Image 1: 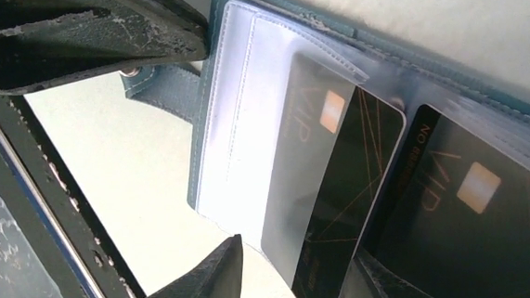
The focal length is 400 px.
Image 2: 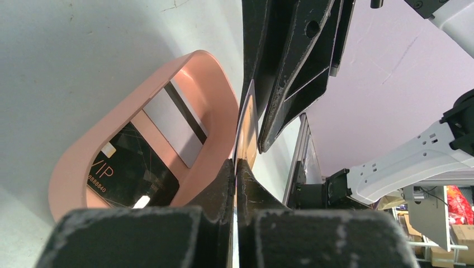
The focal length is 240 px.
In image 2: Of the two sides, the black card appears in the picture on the left.
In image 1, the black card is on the right.
